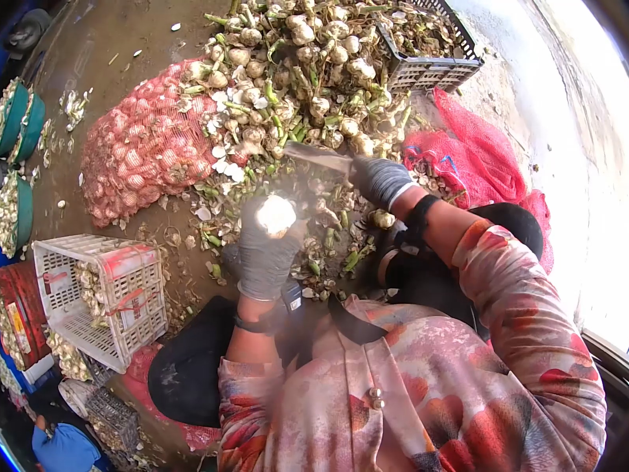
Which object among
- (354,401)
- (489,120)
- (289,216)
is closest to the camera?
(354,401)

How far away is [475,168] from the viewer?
0.63 m

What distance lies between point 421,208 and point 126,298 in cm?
70.9

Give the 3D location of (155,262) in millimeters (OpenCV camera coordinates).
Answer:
(-516, 84, 662)

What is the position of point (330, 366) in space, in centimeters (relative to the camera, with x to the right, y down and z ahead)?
(1.8, 13.9, 23.1)

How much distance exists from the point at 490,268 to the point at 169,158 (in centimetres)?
68.8

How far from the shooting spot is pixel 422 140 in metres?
0.60

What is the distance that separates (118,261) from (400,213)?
679 mm

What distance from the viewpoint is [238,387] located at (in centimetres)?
27.5

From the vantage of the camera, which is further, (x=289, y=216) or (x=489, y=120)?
(x=489, y=120)

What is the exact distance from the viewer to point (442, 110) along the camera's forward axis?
1.962 feet

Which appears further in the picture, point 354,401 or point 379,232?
point 379,232

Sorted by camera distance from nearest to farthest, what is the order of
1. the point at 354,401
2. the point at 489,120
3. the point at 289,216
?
the point at 354,401 → the point at 289,216 → the point at 489,120

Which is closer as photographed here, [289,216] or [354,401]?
[354,401]

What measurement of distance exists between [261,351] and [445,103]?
78.4 cm

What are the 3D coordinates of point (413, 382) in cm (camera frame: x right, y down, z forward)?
(9.1, 13.0, 17.4)

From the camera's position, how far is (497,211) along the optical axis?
321 millimetres

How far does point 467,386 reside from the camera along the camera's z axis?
141mm

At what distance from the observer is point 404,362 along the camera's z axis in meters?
0.20

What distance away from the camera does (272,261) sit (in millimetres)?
302

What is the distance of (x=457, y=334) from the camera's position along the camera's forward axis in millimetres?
206

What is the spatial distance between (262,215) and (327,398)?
0.22 meters

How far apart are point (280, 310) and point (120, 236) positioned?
73.9cm
